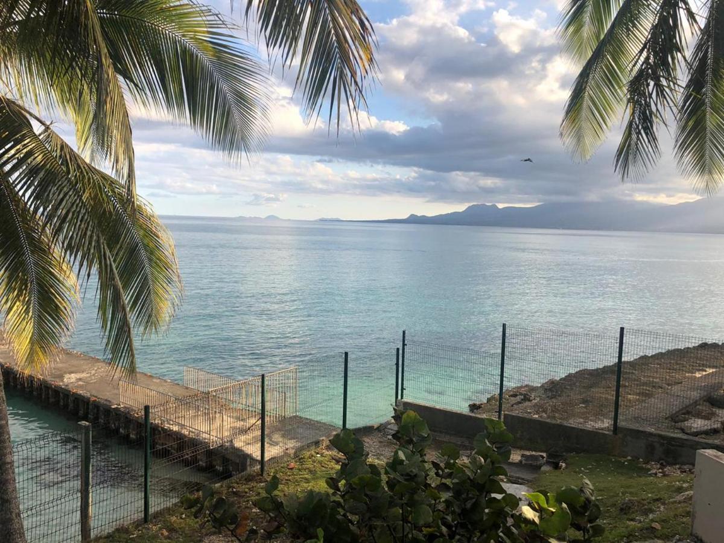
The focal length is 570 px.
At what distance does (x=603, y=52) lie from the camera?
9.67m

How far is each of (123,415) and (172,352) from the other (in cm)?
1665

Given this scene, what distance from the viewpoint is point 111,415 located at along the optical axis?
799 inches

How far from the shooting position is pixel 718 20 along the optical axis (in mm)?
8547

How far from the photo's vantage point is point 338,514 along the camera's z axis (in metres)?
2.81

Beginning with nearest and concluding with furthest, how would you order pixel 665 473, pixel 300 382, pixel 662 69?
pixel 662 69 → pixel 665 473 → pixel 300 382

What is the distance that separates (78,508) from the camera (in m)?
12.7

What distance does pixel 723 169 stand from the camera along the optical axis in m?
9.23

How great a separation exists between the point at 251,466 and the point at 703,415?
34.0ft

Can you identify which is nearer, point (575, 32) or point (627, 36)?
point (627, 36)

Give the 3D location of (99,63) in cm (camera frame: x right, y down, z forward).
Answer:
(-192, -152, 419)

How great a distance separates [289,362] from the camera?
34031 mm

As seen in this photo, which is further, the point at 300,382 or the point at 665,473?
the point at 300,382

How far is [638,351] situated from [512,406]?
66.5 ft

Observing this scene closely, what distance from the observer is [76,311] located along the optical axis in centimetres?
916

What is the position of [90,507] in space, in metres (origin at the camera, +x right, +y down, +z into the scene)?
(-4.08, 3.55, 8.62)

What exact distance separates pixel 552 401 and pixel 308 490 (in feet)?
49.5

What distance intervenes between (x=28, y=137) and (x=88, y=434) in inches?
167

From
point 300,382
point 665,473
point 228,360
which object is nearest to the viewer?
point 665,473

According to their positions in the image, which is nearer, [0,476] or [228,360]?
[0,476]

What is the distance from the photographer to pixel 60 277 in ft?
24.2

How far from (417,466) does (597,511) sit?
2.84 ft

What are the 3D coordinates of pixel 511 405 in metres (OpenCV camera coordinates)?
(4.63, 4.16, 17.80)
